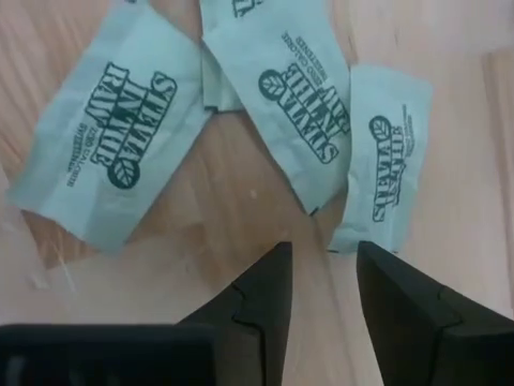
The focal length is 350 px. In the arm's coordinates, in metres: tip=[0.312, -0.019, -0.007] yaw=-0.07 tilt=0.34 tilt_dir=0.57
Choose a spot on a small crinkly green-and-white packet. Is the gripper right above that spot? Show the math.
Small crinkly green-and-white packet: pixel (123, 119)
Going straight down, the gripper lands at: (314, 245)
Error right in the picture: about -0.057 m
Error up in the picture: about 0.040 m
Picture right, in the arm's axes = (cos(yaw), sin(yaw)) = (cos(-0.07), sin(-0.07)) = (0.998, -0.070)
Picture up, in the arm's axes = (-sin(yaw), cos(yaw)) = (0.070, 0.998)
Move = error right * picture right + error up * picture up = -0.057 * (0.998, -0.070) + 0.040 * (0.070, 0.998) = (-0.054, 0.044) m
Target = tip + move = (0.312, -0.019) + (-0.054, 0.044) = (0.258, 0.025) m
Distance to move = sqrt((-0.054)^2 + 0.044^2) = 0.070 m
Lined up (within 0.02 m)? 0.070 >= 0.02, so no
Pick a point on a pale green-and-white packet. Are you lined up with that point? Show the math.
Pale green-and-white packet: pixel (289, 78)
Going straight down, the gripper lands at: (314, 245)
Error right in the picture: about -0.010 m
Error up in the picture: about 0.052 m
Picture right, in the arm's axes = (cos(yaw), sin(yaw)) = (cos(-0.07), sin(-0.07)) = (0.998, -0.070)
Picture up, in the arm's axes = (-sin(yaw), cos(yaw)) = (0.070, 0.998)
Move = error right * picture right + error up * picture up = -0.010 * (0.998, -0.070) + 0.052 * (0.070, 0.998) = (-0.006, 0.053) m
Target = tip + move = (0.312, -0.019) + (-0.006, 0.053) = (0.306, 0.034) m
Distance to move = sqrt((-0.006)^2 + 0.053^2) = 0.053 m
Lined up (within 0.02 m)? 0.053 >= 0.02, so no
